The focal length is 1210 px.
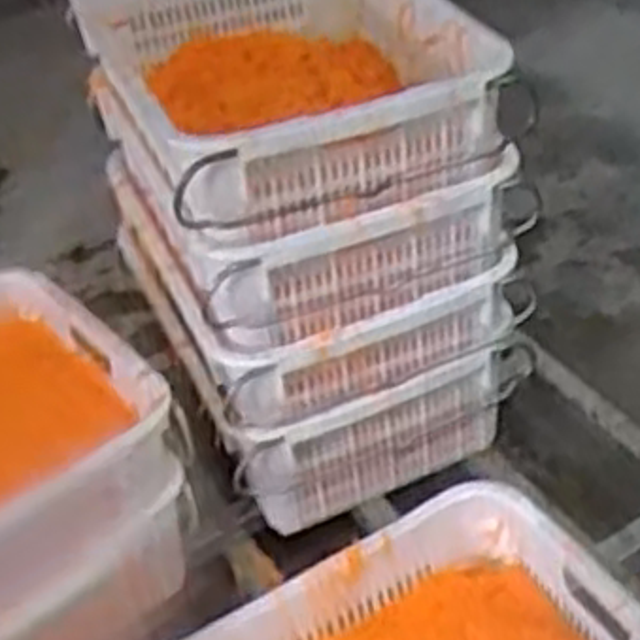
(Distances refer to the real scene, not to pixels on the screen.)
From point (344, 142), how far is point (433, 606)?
0.54 metres

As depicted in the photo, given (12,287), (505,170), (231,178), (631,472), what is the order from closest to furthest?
(231,178)
(505,170)
(12,287)
(631,472)

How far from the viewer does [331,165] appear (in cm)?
137.9

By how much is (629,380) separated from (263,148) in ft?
3.74

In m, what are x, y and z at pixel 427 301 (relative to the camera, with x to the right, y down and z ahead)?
(0.138, -0.024, 1.548)

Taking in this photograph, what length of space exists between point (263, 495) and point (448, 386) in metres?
0.29

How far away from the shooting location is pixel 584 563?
4.617 ft

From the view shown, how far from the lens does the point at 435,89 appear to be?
136.3 cm

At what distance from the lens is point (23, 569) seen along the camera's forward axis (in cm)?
157.0

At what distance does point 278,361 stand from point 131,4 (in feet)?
1.98

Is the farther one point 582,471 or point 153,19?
point 582,471

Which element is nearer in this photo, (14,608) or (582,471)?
(14,608)

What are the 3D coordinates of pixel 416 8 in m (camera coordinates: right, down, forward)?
(0.140, -0.456, 1.755)

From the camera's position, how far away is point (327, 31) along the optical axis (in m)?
1.87

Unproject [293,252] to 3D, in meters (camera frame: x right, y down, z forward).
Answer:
(-0.031, -0.079, 1.418)

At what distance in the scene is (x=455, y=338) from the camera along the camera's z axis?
158.9 centimetres

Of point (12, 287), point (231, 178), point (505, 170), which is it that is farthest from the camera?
point (12, 287)

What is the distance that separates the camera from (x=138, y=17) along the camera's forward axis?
176.7 cm

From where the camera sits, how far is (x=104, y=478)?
4.965ft

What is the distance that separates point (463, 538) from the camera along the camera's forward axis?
1.43 meters

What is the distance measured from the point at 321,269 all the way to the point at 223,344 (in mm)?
151

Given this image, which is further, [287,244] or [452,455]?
[452,455]

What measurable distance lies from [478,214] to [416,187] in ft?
0.35
